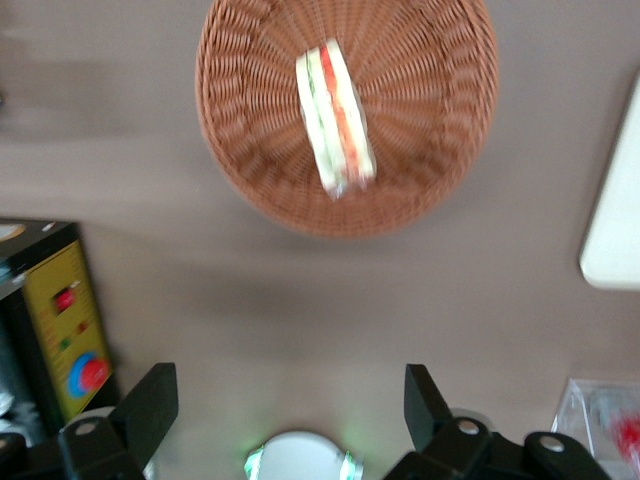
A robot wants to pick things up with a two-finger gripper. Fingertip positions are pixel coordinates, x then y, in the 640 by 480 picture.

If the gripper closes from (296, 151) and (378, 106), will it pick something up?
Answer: Yes

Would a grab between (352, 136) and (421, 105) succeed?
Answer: No

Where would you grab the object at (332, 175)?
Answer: [[302, 148], [370, 111]]

